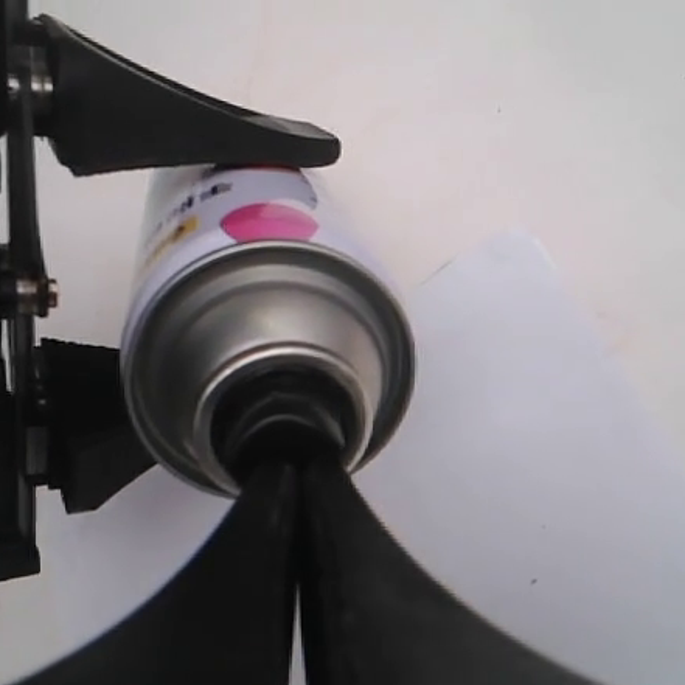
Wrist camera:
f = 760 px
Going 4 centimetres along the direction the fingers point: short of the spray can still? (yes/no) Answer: no
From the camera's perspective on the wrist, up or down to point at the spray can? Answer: up
